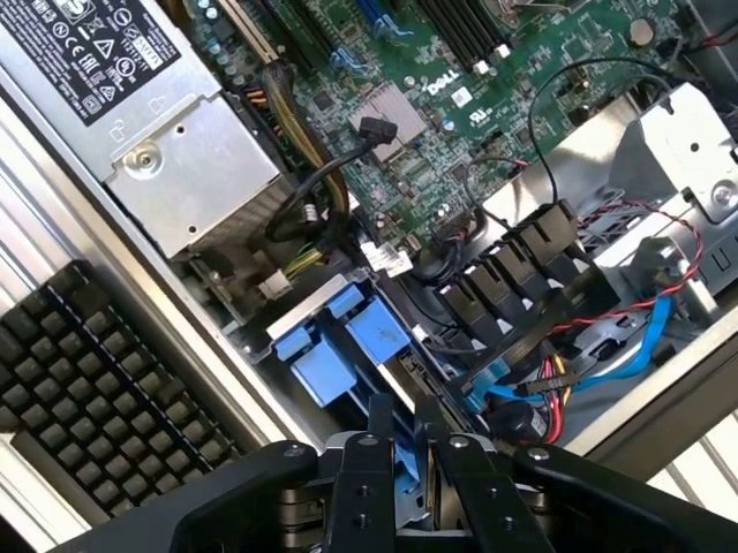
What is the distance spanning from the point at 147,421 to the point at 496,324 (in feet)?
0.859

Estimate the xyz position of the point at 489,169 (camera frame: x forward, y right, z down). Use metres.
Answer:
(0.359, 0.096, -0.088)

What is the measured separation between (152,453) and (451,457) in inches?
12.34

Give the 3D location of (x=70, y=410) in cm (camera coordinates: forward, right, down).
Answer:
(33.1, -22.0, 9.6)

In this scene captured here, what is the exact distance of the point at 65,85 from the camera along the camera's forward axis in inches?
7.40

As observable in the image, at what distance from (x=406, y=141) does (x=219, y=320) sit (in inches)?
8.07

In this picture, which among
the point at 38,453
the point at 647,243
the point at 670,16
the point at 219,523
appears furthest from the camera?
the point at 670,16

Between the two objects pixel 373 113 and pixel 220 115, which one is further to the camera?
pixel 373 113

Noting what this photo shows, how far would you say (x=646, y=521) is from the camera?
0.081 metres

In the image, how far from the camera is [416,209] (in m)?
0.357

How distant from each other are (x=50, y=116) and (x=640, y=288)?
320 millimetres

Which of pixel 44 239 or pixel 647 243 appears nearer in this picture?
pixel 647 243

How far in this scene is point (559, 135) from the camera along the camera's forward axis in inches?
14.23

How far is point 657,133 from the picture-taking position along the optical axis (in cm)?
28.1

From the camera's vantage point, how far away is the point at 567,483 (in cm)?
9.4

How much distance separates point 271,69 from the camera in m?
0.262

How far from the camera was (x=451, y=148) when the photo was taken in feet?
1.164

